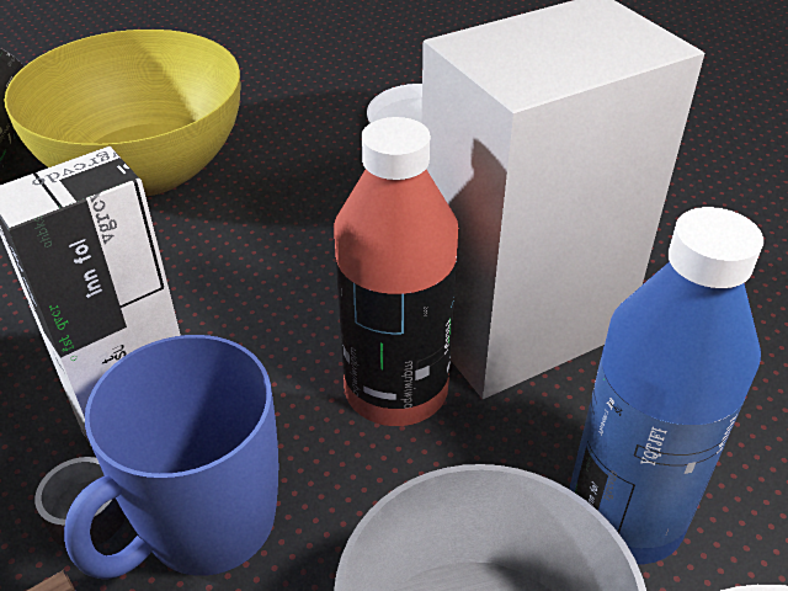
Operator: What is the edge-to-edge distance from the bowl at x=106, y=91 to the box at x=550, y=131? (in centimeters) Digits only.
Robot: 18.2
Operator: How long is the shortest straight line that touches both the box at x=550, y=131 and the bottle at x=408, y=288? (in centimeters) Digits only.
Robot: 0.7
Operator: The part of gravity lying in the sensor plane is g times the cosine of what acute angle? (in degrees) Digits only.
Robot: 43
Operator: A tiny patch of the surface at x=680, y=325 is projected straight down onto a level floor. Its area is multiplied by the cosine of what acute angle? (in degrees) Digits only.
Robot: 65
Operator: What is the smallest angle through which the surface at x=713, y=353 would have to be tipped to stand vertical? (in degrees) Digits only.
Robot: 25
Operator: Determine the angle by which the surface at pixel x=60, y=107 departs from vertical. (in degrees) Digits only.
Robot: 30
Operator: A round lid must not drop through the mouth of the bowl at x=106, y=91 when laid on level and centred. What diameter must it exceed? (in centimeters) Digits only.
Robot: 15.8
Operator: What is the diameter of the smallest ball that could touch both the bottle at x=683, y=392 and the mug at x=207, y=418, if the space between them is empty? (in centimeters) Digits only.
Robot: 14.0
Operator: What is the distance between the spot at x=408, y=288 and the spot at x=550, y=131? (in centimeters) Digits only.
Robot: 9.6
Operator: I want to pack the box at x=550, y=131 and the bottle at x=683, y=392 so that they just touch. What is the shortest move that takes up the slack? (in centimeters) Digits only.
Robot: 6.6
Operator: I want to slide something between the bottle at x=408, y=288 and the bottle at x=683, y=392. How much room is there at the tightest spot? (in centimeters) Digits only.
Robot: 8.3
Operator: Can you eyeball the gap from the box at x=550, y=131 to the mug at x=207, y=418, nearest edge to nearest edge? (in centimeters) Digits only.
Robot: 12.1
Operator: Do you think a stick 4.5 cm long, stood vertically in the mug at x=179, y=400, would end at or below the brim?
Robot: yes
